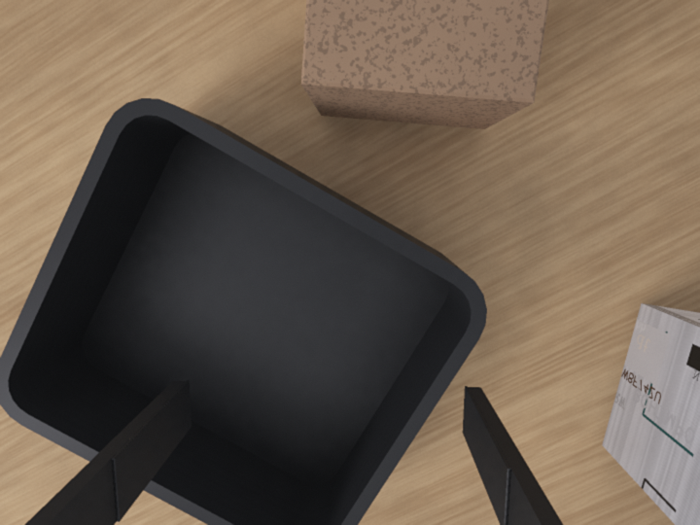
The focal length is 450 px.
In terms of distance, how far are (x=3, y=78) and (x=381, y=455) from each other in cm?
20.8

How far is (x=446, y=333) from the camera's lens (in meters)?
0.160

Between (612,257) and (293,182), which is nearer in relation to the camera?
(293,182)

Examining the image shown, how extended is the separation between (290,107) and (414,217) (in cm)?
6.6

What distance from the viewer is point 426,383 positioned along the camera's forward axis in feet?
0.499

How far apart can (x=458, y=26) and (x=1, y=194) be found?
0.627 feet

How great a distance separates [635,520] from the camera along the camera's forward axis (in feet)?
0.650

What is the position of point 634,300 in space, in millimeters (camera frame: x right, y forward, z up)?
(117, 183, -16)

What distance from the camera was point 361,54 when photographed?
0.397 ft

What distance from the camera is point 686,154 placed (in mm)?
173

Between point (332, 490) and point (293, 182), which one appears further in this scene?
point (332, 490)

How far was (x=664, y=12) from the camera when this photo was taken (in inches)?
6.51

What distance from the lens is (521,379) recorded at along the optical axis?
0.190 meters

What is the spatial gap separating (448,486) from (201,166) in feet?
0.572

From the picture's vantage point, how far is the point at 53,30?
17.6 cm

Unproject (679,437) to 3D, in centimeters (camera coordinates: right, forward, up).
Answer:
(11.1, 15.1, -5.9)
